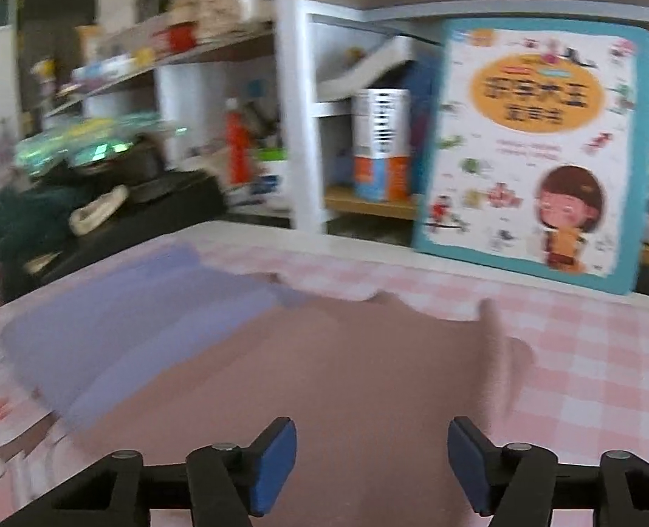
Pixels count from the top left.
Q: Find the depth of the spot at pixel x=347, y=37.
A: 64.8 cm
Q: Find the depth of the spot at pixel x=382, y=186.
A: 55.8 cm
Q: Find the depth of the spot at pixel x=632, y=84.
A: 34.7 cm
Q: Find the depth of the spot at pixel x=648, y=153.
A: 34.4 cm
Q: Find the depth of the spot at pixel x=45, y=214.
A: 62.6 cm
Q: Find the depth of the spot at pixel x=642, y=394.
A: 22.8 cm
